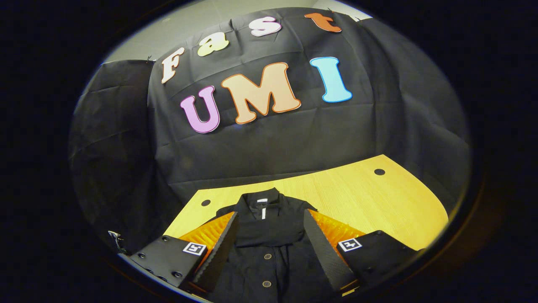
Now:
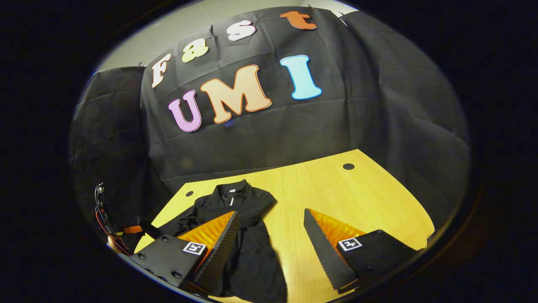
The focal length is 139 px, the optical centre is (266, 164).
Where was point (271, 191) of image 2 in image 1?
[307, 200]
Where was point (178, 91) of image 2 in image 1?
[193, 86]
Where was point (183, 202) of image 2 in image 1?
[199, 212]
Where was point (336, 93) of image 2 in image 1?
[365, 98]
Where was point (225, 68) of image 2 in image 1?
[249, 64]
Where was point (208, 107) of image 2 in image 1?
[229, 106]
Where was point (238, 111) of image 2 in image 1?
[264, 111]
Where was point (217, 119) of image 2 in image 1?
[239, 119]
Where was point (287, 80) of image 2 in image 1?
[317, 81]
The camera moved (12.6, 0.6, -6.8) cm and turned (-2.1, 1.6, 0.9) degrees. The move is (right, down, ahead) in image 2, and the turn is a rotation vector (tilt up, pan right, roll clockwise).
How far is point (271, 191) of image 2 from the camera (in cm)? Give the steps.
Match in image 1: (307, 200)
Lens distortion: too large to triangulate
Depth ≈ 54.2 cm
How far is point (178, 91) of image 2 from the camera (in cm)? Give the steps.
Match in image 1: (193, 86)
Lens distortion: too large to triangulate
Depth ≈ 68.5 cm
